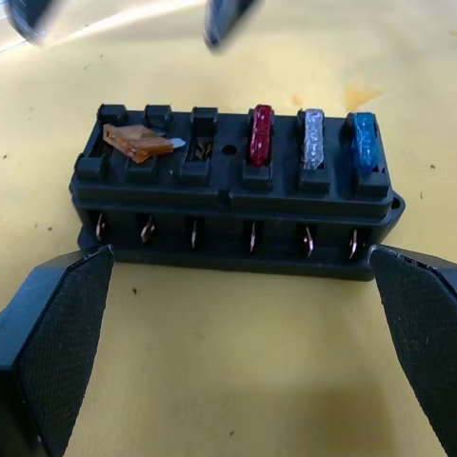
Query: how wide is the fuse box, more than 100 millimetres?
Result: No.
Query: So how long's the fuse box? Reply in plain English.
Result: The length of the fuse box is about 100 millimetres.
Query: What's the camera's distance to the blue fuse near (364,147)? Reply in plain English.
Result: The camera is separated from the blue fuse near (364,147) by 104 millimetres.
